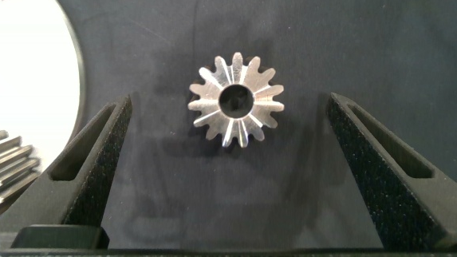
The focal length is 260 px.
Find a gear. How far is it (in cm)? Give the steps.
Pixel: (236, 104)
Edges: (234, 137), (238, 52)
Size in pixels = √((238 − 234)² + (137 − 52)²) = 85 px
Real size ≈ 3.7 cm
Distance = focal length × real size ÷ size in pixels = 260 × 3.7 ÷ 85 = 11.3 cm
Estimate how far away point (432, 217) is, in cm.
6.5
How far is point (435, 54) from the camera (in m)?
0.128
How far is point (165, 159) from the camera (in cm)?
14.6
